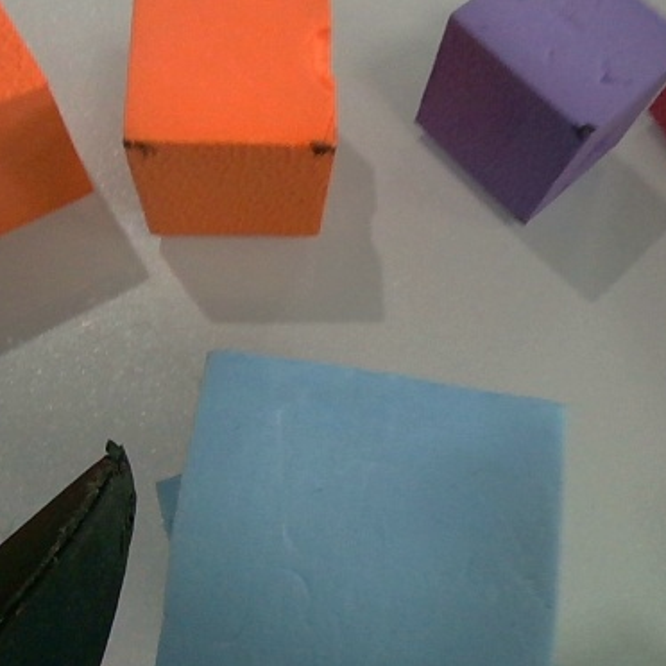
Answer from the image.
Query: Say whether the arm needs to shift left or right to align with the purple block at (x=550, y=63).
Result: Right.
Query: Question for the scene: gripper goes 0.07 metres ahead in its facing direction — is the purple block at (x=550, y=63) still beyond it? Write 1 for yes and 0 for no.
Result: 1
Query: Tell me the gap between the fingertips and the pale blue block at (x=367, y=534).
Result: About 1.7 centimetres.
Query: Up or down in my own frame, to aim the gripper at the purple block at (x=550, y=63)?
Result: Up.
